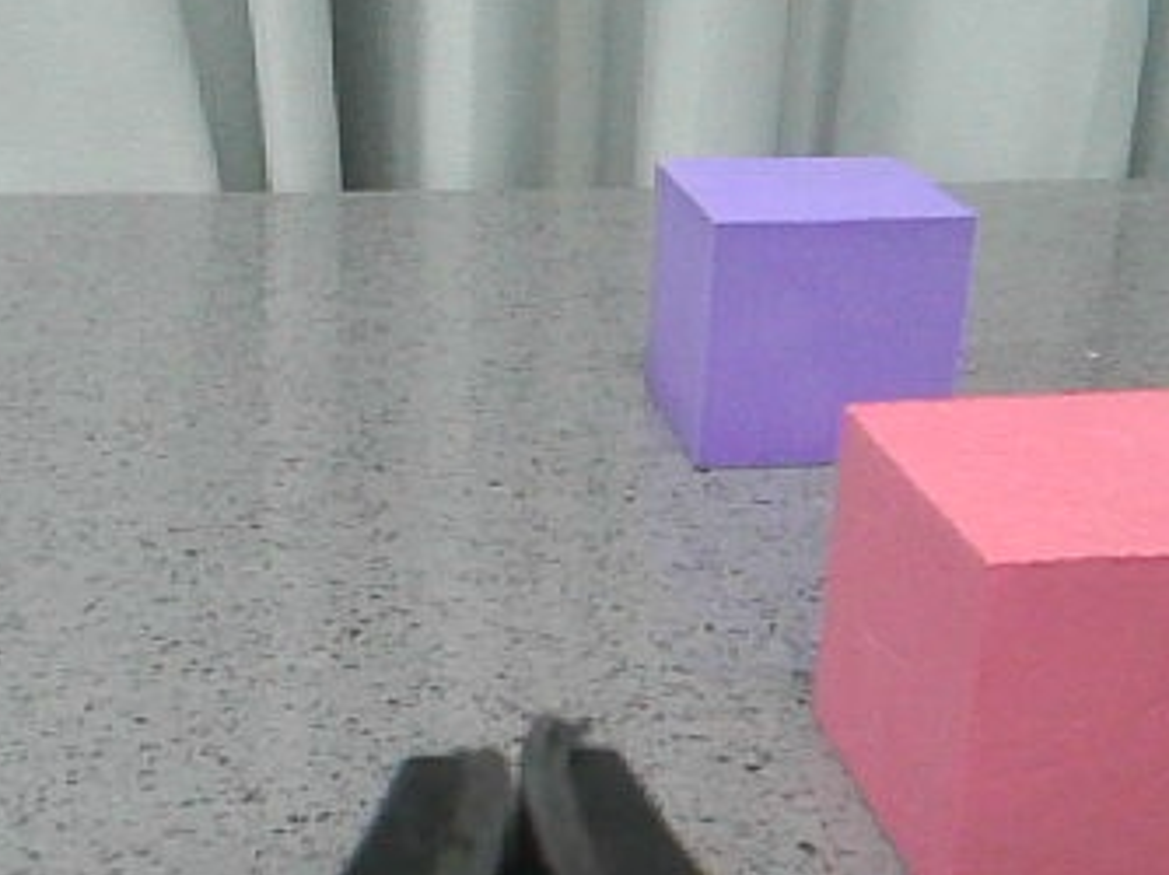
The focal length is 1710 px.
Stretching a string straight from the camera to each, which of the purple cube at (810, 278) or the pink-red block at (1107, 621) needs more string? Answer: The purple cube.
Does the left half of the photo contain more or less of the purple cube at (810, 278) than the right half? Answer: Less.
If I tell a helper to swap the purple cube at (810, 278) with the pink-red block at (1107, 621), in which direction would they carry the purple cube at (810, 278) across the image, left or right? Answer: Right.
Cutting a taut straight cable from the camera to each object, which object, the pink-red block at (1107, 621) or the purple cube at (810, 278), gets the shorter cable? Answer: The pink-red block.
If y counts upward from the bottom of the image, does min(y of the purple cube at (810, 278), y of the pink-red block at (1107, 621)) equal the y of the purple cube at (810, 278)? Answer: No.
